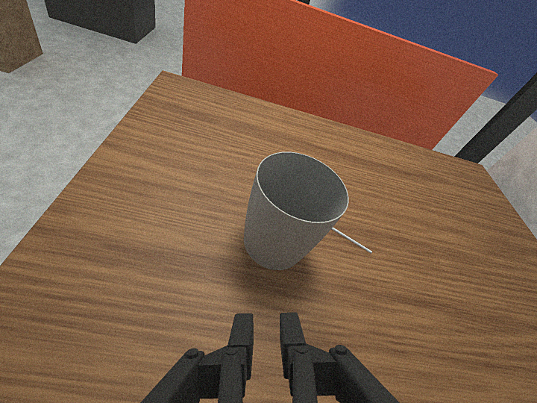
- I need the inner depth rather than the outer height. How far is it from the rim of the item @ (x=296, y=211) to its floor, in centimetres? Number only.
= 9.3
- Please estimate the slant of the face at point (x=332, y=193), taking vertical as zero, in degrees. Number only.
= 2
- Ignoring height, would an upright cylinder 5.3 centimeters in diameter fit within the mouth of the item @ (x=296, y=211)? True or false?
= True
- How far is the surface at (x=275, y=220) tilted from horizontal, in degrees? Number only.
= 89
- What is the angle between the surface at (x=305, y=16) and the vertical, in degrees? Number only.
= 0
